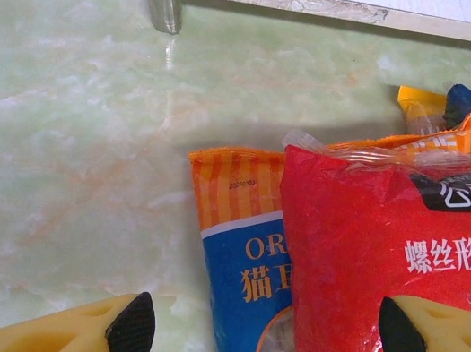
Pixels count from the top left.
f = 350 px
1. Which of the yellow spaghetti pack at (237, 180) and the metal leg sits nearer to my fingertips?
The yellow spaghetti pack.
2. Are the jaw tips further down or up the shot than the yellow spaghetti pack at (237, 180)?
Down.
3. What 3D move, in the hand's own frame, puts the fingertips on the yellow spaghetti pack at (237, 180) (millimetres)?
Left: 19 mm, then down: 27 mm, then forward: 110 mm.
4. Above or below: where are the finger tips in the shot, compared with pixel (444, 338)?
Above.
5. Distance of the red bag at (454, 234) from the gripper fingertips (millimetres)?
95 mm.
